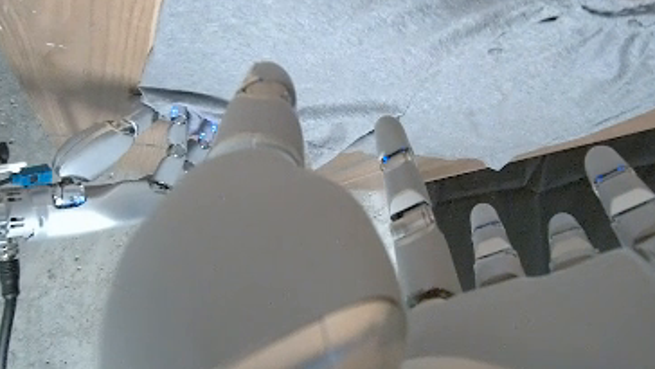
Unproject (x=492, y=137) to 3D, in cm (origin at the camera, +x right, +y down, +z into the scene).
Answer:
(23.1, -6.0, 52.9)

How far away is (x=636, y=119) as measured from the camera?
0.472 metres

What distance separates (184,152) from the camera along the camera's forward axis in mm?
457

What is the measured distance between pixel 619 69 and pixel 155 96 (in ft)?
1.445

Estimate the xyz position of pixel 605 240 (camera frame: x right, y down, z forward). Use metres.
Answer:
(0.422, 0.078, 0.549)

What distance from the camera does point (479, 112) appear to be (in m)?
0.438

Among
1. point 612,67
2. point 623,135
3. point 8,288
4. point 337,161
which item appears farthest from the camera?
point 337,161

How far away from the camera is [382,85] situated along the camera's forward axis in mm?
387

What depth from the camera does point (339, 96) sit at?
0.419 m

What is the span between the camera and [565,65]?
1.047 ft

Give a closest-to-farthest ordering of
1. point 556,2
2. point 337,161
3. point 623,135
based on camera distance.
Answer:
1. point 556,2
2. point 623,135
3. point 337,161

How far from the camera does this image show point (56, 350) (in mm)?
801

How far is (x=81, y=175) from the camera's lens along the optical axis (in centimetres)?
38.9

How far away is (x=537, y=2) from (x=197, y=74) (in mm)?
293

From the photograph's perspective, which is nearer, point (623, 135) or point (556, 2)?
point (556, 2)

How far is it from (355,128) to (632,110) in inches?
12.56

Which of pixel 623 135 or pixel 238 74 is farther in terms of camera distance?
pixel 623 135

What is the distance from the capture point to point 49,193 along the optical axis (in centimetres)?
37.9

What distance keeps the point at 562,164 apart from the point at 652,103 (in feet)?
0.861

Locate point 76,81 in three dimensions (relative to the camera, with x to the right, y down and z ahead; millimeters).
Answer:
(-250, -96, 449)

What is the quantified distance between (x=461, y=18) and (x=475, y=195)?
60.2cm

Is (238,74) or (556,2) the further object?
(238,74)

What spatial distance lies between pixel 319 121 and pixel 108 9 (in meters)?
0.234
